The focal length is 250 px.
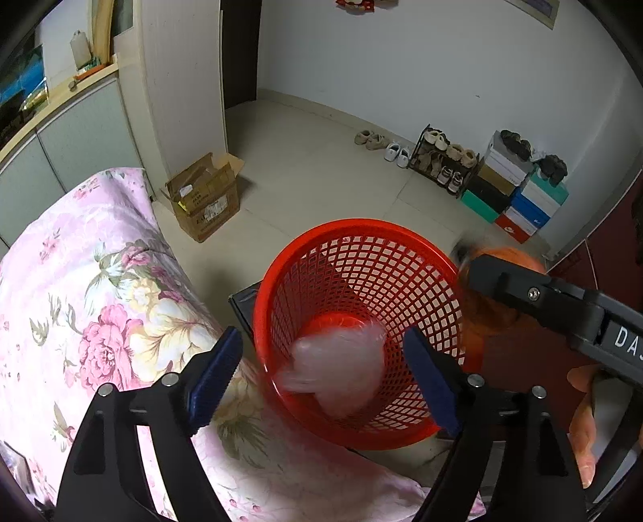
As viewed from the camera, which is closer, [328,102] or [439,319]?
[439,319]

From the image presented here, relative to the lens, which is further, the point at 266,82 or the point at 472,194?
the point at 266,82

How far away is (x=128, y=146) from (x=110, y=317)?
107.2 cm

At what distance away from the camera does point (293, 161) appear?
135.2 centimetres

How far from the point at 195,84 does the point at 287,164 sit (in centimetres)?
75.8

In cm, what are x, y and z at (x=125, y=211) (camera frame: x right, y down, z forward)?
(-21.7, -6.2, 20.7)

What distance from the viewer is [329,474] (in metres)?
0.114

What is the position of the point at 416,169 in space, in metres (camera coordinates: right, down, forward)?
(0.634, -0.645, 1.476)

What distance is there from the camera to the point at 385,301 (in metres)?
0.325

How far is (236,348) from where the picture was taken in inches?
4.14

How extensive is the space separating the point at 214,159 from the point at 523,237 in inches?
75.71

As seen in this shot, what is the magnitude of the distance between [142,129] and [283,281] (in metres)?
0.949

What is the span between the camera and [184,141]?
761 millimetres

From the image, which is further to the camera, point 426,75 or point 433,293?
point 426,75

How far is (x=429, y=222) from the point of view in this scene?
4.071 feet

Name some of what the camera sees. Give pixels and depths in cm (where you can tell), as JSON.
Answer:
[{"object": "pink floral quilt", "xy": [101, 301]}, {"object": "red mesh waste basket", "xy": [362, 249]}, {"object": "open cardboard box", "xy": [205, 196], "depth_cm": 85.8}, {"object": "shoe rack", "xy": [442, 160], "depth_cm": 132.8}, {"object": "blurred clear plastic bag", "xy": [338, 369]}, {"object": "orange wad", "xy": [482, 317]}]

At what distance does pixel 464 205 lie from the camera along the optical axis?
1.390 m

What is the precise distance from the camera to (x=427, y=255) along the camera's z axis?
241 mm
